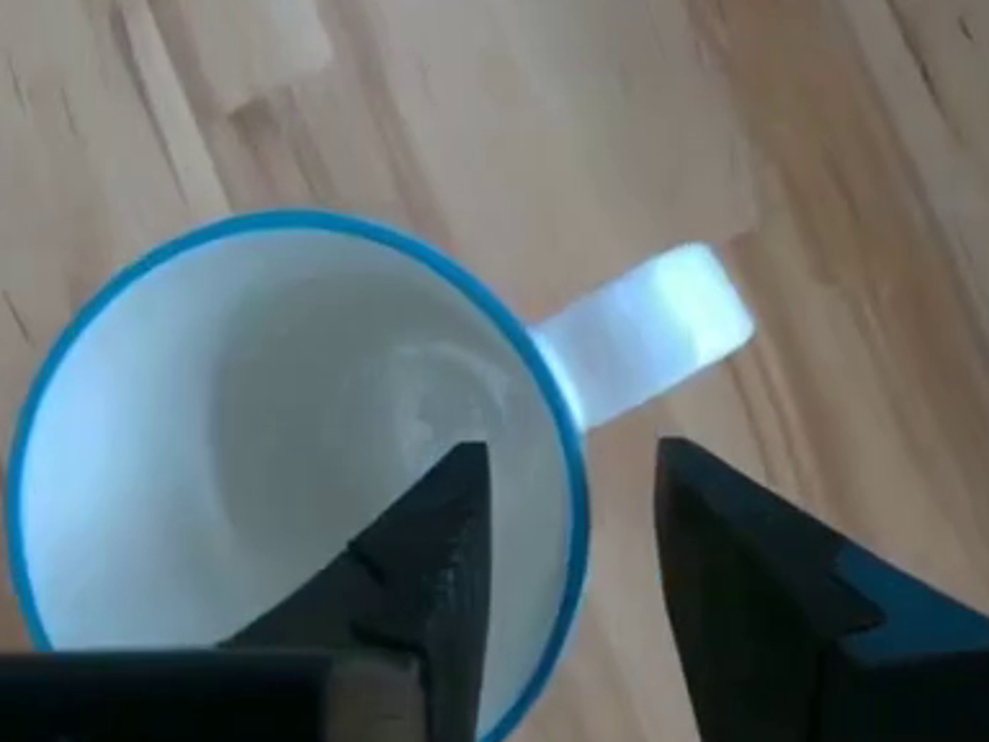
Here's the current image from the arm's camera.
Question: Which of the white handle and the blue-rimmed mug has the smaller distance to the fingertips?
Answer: The white handle.

